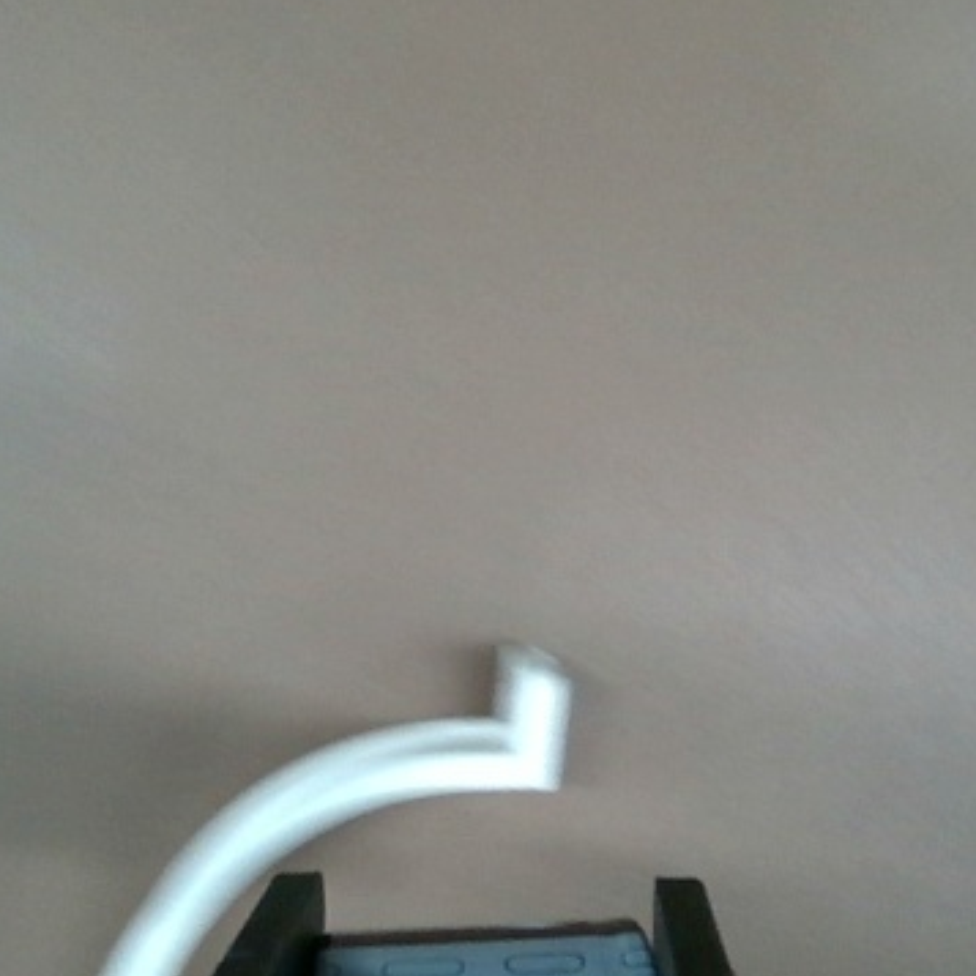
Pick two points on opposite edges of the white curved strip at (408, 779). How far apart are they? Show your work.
Physical size ≈ 10.7 cm
Edge pixels: (129, 924), (574, 695)
Size in pixels = √((574 - 129)² + (924 - 695)²) = 500 px
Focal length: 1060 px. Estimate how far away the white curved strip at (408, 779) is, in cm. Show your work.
Depth = focal length × physical size / size in pixels = 1060 × 10.7 / 500 = 22.7 cm
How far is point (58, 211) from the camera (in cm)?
22.7
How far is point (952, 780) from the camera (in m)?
0.261
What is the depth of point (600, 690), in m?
0.247
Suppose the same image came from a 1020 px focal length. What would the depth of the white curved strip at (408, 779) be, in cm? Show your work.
Depth = focal length × physical size / size in pixels = 1020 × 10.7 / 500 = 21.8 cm
